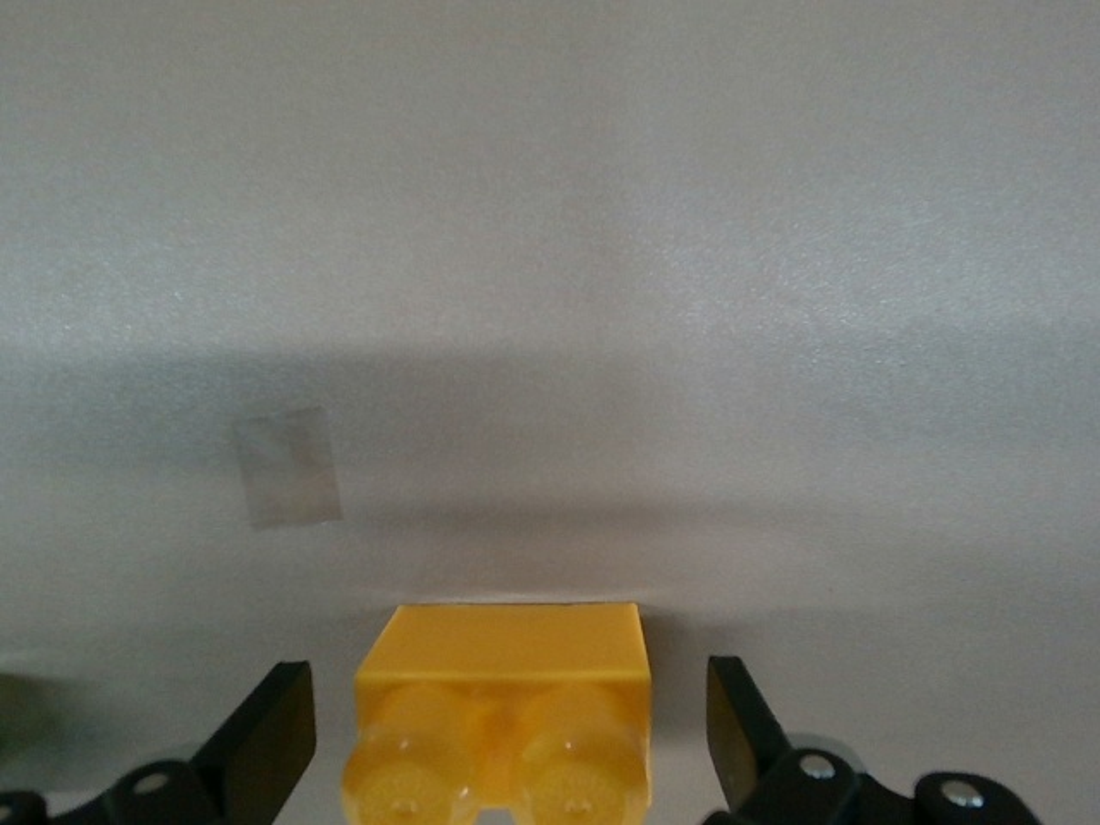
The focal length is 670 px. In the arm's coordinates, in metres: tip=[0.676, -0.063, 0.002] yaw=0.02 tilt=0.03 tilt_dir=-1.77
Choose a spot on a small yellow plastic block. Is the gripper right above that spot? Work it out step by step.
Small yellow plastic block: at (494, 705)
Going straight down, the gripper lands at: (513, 671)
Offset right in the picture ≈ -0.002 m
Offset up in the picture ≈ 0.004 m
Picture right, in the arm's axes = (cos(yaw), sin(yaw)) = (cos(0.02), sin(0.02)) = (1.000, 0.020)
Picture up, in the arm's axes = (-sin(yaw), cos(yaw)) = (-0.020, 1.000)
Move = offset right × picture right + offset up × picture up = -0.002 × (1.000, 0.020) + 0.004 × (-0.020, 1.000) = (-0.002, 0.004) m
Goal = tip + move = (0.676, -0.063) + (-0.002, 0.004) = (0.674, -0.059) m
Distance to move = √((-0.002)² + 0.004²) = 0.004 m
Lined up (within 0.02 m)? 0.004 < 0.02, so yes
